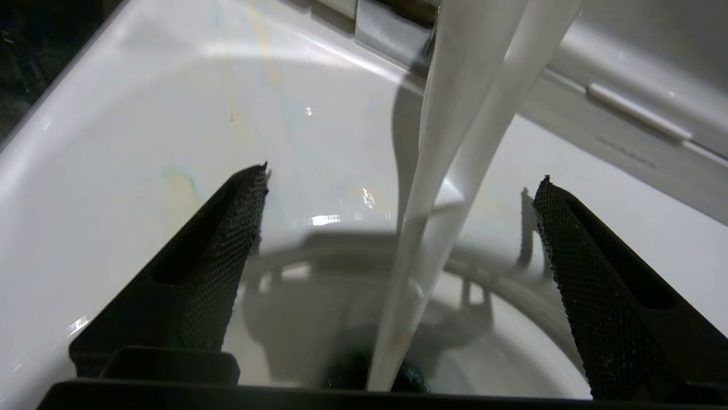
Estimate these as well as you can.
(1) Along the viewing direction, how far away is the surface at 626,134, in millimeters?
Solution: 130 mm
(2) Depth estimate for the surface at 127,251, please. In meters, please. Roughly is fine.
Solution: 0.12 m
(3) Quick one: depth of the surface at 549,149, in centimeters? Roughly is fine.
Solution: 14 cm
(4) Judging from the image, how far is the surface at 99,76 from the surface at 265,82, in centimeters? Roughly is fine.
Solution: 6 cm
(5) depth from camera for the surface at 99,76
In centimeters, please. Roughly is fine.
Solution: 14 cm
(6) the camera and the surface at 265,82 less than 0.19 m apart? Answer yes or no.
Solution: yes
